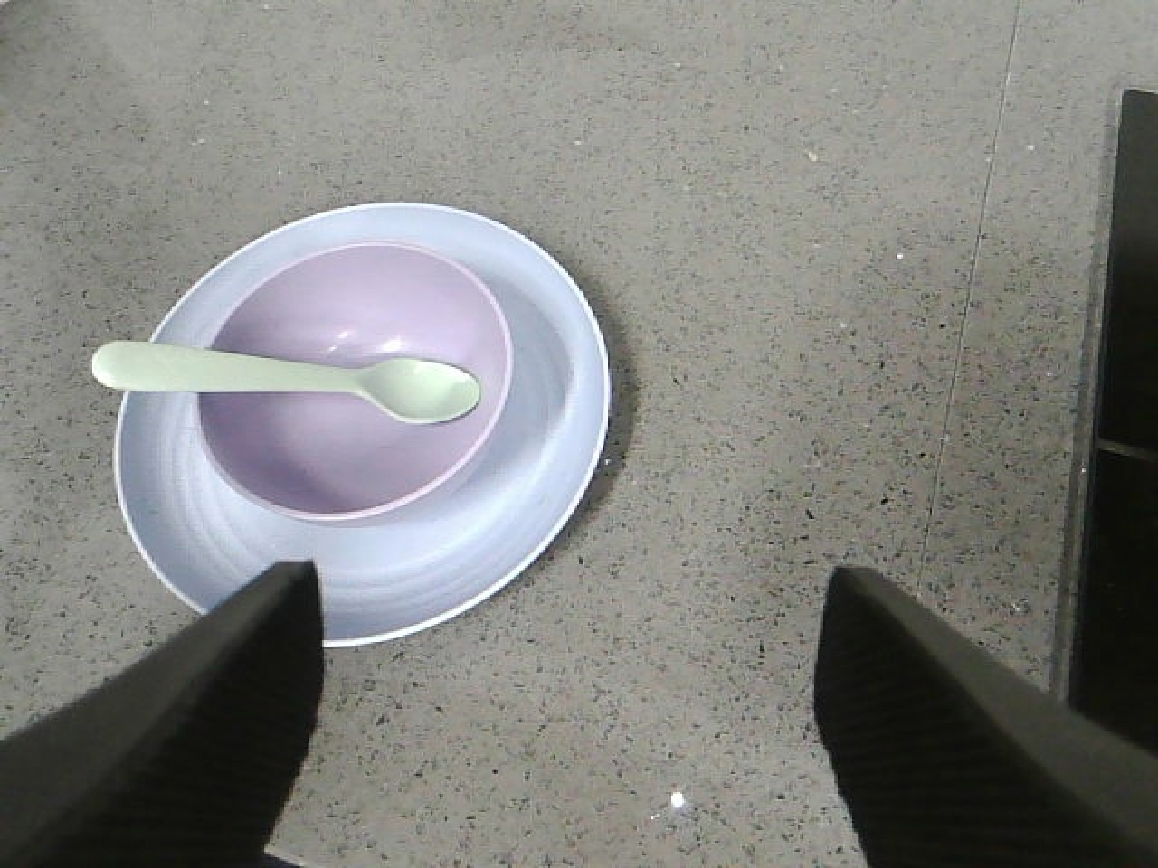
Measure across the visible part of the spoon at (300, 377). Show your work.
Physical size ≈ 15.4 cm
Edge pixels: (95, 353), (478, 398)
Apparent size = √((478 - 95)² + (398 - 353)²) = 386 px
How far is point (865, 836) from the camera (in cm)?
10.6
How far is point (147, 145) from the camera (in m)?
0.527
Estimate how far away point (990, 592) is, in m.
0.366
